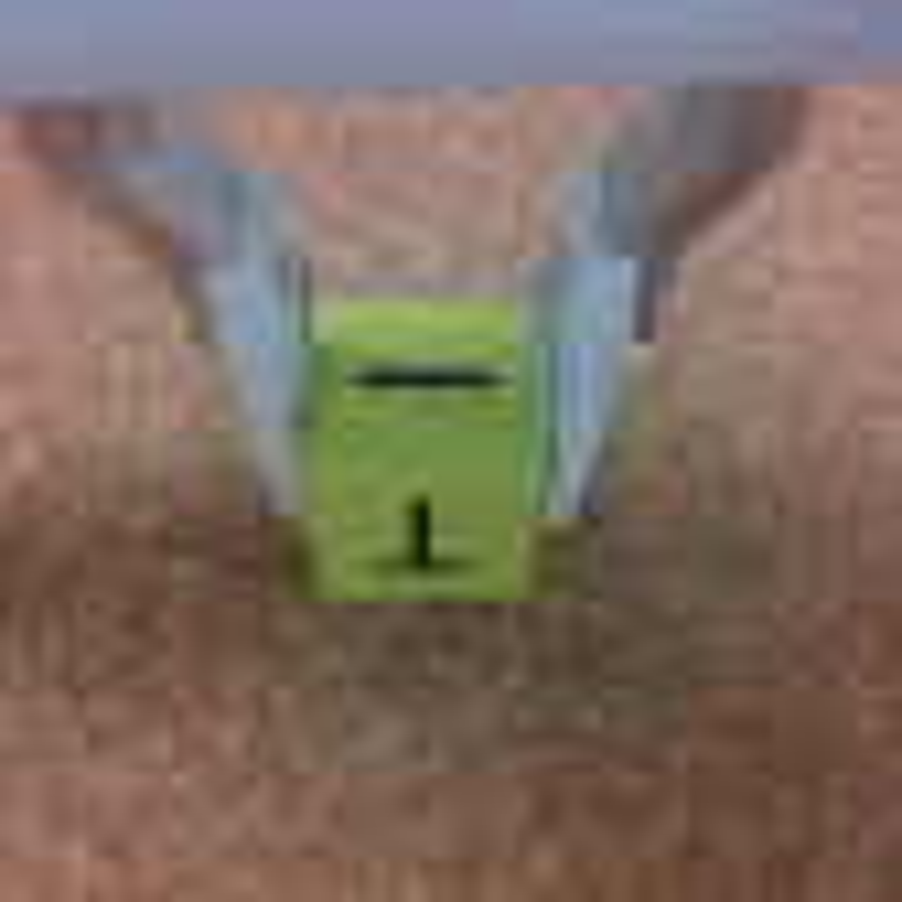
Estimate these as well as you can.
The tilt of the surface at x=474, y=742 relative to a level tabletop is 0°.
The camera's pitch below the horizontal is 53°.
